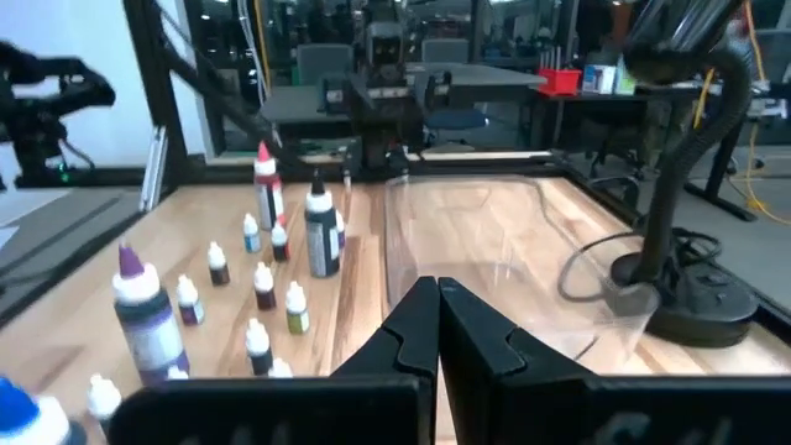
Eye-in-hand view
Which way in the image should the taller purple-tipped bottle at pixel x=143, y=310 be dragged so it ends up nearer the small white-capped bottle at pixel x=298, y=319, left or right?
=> right
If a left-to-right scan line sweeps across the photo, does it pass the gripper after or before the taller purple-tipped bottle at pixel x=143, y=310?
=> after
